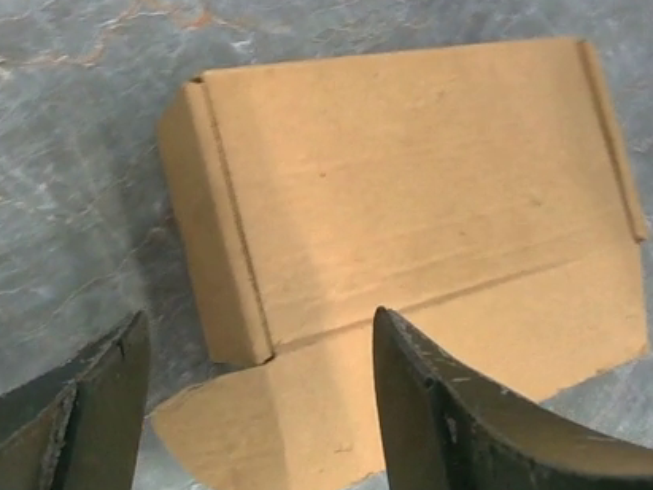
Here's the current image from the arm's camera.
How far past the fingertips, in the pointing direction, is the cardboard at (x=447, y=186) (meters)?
0.079 meters
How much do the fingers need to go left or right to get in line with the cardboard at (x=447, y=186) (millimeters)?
67 millimeters to the right
